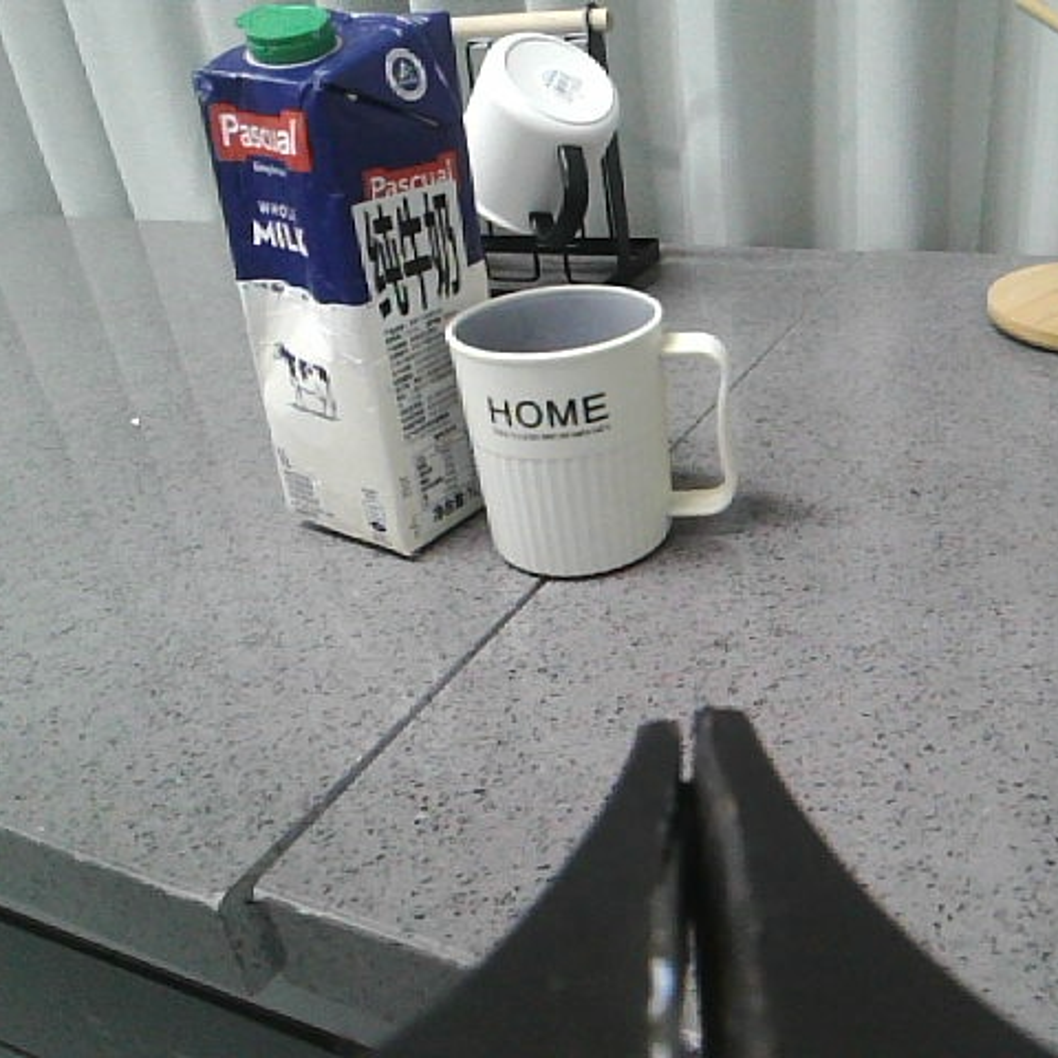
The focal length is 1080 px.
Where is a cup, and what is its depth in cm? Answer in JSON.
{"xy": [560, 380], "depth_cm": 38.7}
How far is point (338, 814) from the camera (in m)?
0.331
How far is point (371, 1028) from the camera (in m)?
0.310
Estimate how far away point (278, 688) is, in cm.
38.8
